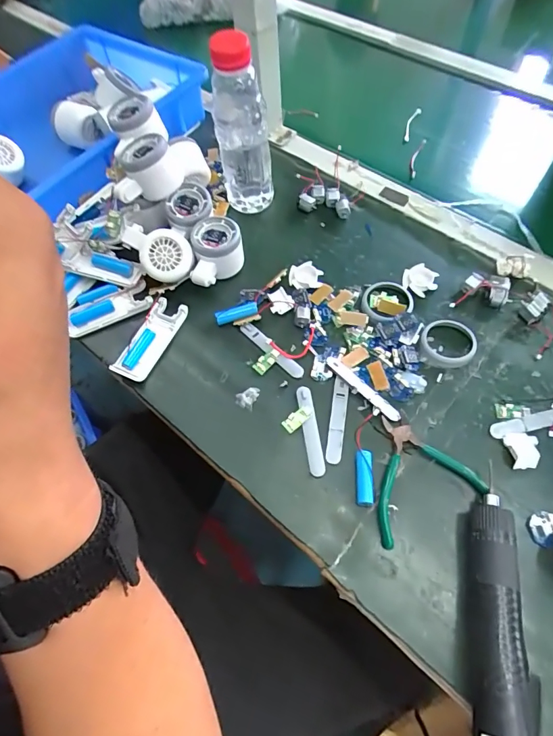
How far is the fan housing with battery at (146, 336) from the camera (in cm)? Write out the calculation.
Opposite edges: (182, 304), (128, 379)
Physical span ≈ 10.5 cm
Span in pixels = √((182 − 128)² + (379 − 304)²) = 92 px
Focal length ≈ 420 px
Depth = focal length × physical span ÷ span in pixels = 420 × 10.5 ÷ 92 = 47.9 cm
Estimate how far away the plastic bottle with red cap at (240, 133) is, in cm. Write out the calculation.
Opposite edges: (226, 28), (257, 213)
Physical span ≈ 22.2 cm
Span in pixels = √((257 − 226)² + (213 − 28)²) = 188 px
Depth = focal length × physical span ÷ span in pixels = 420 × 22.2 ÷ 188 = 49.6 cm
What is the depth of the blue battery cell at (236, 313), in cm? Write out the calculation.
Opposite edges: (215, 320), (257, 306)
Physical span ≈ 5.2 cm
Span in pixels = √((257 − 215)² + (320 − 306)²) = 44 px
Depth = focal length × physical span ÷ span in pixels = 420 × 5.2 ÷ 44 = 49.6 cm
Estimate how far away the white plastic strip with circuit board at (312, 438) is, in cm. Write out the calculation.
Opposite edges: (303, 386), (319, 478)
Physical span ≈ 9.5 cm
Span in pixels = √((319 − 303)² + (478 − 386)²) = 93 px
Depth = focal length × physical span ÷ span in pixels = 420 × 9.5 ÷ 93 = 42.9 cm
